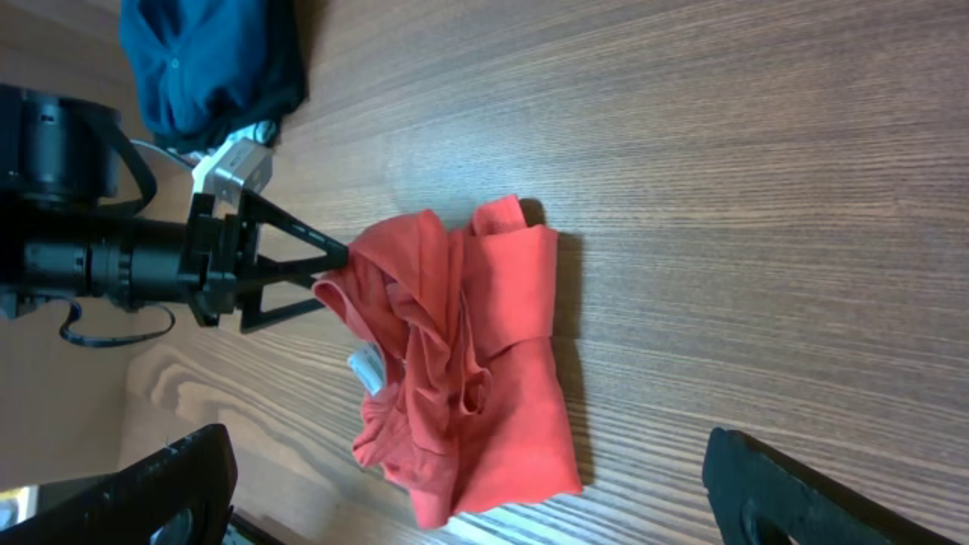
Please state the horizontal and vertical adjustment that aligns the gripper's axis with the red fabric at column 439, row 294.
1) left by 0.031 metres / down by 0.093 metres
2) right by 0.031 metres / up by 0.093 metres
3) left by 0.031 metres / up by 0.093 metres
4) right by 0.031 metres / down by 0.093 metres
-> 1
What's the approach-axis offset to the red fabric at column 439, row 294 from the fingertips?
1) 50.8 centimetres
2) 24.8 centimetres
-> 2
